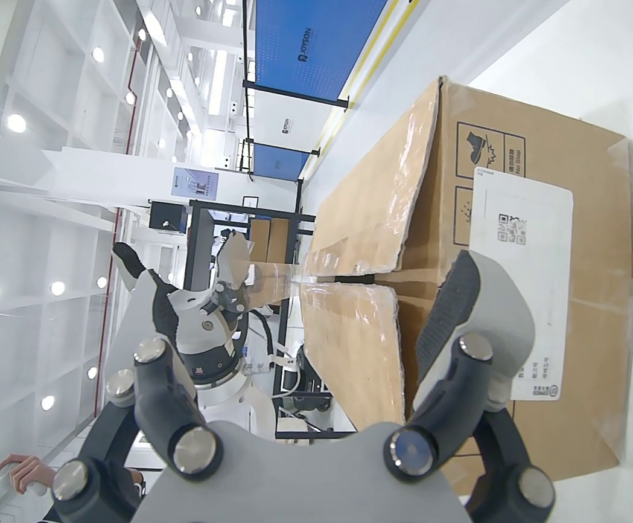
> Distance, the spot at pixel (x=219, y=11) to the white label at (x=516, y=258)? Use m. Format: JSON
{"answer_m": 6.048}
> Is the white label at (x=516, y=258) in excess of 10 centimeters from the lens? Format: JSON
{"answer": true}
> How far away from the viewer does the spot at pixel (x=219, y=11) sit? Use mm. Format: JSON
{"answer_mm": 4291}
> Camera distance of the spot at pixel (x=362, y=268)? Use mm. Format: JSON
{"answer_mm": 204}
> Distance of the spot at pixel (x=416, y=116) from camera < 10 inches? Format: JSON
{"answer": true}
